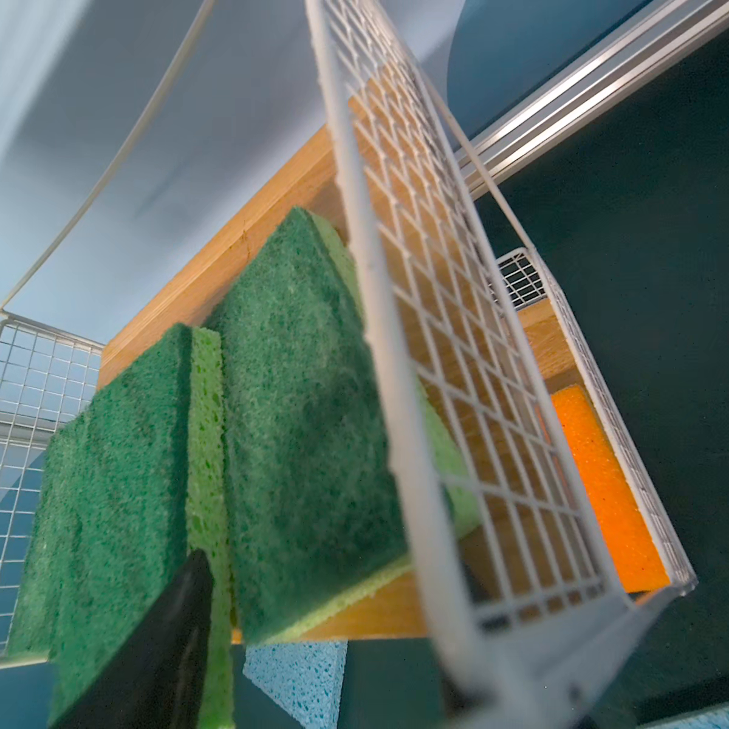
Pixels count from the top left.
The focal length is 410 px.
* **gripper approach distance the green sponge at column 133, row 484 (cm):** 4.3
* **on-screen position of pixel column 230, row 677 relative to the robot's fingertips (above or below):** below
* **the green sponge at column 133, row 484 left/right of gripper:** left
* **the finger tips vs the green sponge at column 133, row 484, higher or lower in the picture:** lower
